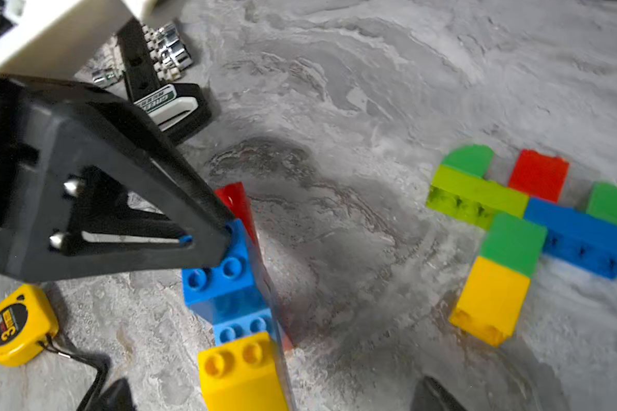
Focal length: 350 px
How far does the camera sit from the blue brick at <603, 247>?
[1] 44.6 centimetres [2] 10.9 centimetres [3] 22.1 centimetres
3

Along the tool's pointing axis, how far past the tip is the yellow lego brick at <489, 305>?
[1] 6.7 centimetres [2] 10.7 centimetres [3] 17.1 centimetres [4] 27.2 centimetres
2

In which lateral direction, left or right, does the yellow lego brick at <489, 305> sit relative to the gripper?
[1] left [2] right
2

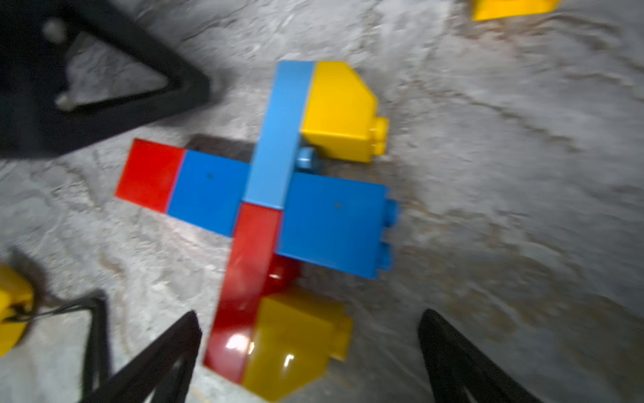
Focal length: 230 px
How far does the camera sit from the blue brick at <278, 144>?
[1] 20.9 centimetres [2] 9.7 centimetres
2

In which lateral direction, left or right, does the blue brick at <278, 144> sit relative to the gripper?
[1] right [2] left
2

